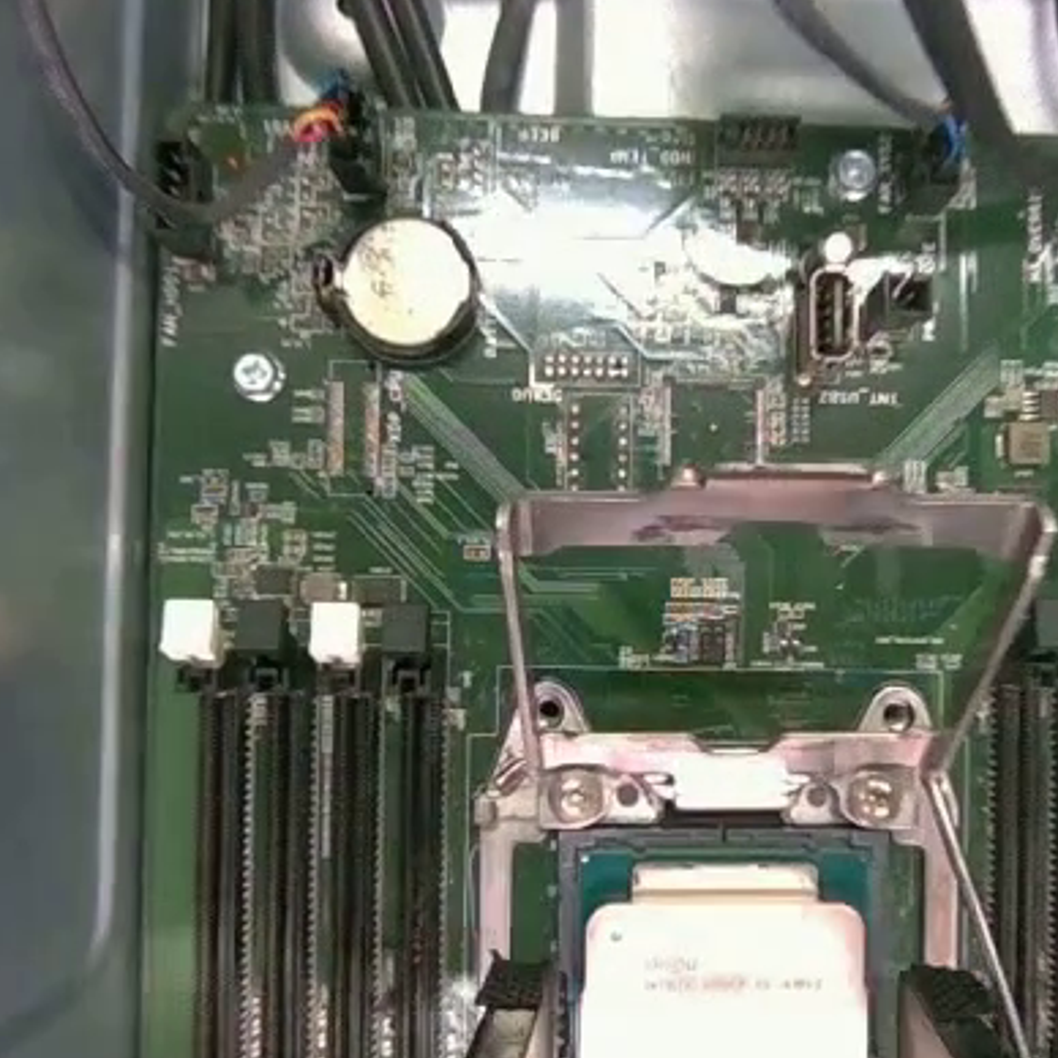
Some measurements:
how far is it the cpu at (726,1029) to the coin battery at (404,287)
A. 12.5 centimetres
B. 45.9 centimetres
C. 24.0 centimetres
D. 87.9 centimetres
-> A
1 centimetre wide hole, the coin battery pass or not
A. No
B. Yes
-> A
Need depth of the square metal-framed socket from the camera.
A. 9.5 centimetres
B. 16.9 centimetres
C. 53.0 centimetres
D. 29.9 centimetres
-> B
